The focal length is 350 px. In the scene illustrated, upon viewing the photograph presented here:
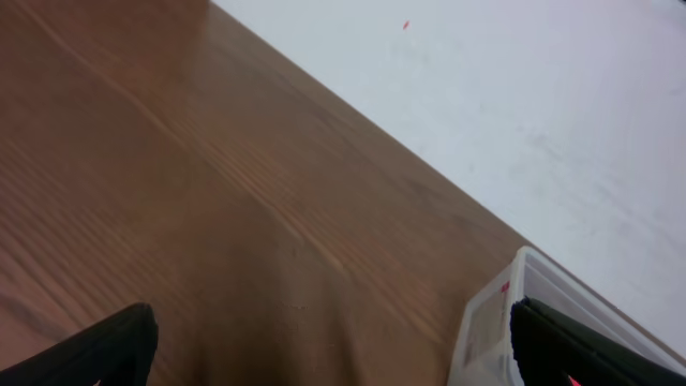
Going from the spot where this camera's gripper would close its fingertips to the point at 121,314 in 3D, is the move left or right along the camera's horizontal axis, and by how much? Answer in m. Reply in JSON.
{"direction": "left", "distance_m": 0.052}

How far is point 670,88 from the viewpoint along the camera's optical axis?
0.462 metres

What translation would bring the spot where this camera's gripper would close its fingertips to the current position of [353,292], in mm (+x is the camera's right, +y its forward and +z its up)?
(9, 245, -62)

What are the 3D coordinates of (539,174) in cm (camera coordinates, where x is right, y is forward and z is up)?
(32.2, 57.3, 3.2)

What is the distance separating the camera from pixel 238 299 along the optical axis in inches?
10.88

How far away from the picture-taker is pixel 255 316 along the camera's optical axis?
27.3 centimetres

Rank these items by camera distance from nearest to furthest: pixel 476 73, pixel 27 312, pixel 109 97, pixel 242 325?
pixel 27 312 < pixel 242 325 < pixel 109 97 < pixel 476 73

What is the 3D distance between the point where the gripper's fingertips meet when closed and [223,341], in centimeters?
19.0

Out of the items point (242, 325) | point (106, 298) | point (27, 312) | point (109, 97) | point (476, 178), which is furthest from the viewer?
point (476, 178)

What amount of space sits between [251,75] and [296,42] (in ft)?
0.488

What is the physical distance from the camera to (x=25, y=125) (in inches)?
11.47

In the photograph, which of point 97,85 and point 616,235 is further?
point 616,235

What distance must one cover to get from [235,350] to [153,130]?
0.243 meters

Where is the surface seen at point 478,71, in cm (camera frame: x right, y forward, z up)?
(21.0, 54.5, 19.3)

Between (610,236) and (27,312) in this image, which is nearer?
(27,312)

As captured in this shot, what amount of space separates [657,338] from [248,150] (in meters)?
0.755

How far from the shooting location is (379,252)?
40.0 centimetres

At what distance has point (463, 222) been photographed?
1.806 ft

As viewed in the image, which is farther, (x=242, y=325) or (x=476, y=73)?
(x=476, y=73)

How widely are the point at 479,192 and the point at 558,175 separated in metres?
0.127

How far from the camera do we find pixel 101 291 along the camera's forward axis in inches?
9.14

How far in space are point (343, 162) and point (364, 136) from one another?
0.109m

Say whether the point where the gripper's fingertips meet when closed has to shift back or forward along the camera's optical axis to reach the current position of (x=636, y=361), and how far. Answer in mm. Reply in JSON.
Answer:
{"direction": "back", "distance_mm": 34}

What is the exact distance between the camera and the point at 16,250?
22.5cm

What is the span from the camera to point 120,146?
325mm

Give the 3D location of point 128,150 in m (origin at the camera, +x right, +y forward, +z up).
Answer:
(-0.205, 0.326, 0.041)

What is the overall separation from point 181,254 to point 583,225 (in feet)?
2.004
